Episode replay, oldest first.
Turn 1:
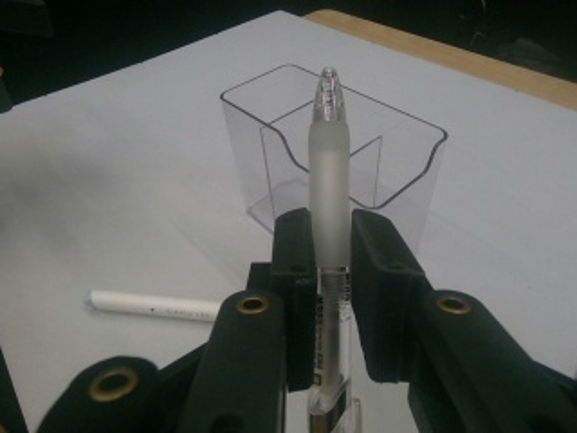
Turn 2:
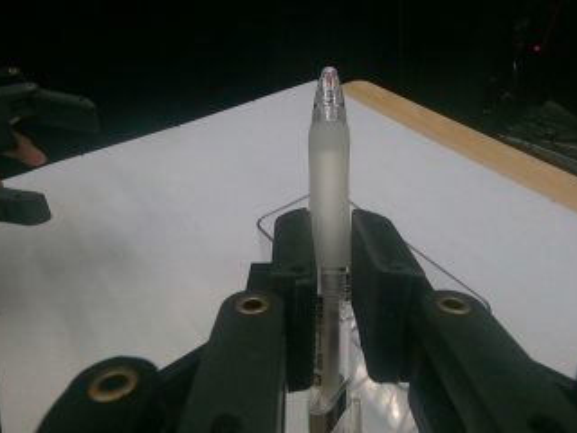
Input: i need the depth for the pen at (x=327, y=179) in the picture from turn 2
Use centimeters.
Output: Close to 8.7 cm.
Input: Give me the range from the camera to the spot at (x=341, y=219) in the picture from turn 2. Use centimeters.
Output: 8.7 cm from the camera.
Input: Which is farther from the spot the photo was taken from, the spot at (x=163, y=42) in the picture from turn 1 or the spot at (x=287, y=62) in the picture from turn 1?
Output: The spot at (x=163, y=42) in the picture from turn 1 is further.
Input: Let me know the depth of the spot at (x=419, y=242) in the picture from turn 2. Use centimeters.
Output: Its depth is about 37.1 cm.
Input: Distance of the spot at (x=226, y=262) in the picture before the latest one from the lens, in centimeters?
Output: Somewhere near 28.2 cm.
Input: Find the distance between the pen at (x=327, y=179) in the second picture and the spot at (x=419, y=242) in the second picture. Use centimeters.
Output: Roughly 30.8 cm.
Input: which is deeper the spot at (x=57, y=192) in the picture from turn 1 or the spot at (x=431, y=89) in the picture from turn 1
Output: It's the spot at (x=431, y=89) in the picture from turn 1.
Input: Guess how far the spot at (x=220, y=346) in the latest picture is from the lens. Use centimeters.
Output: 5.7 cm or so.
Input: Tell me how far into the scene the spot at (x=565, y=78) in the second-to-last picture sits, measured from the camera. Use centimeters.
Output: The spot at (x=565, y=78) in the second-to-last picture sits about 176.8 cm away.
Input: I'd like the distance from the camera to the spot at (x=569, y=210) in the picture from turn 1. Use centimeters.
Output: Estimated at 29.6 cm.
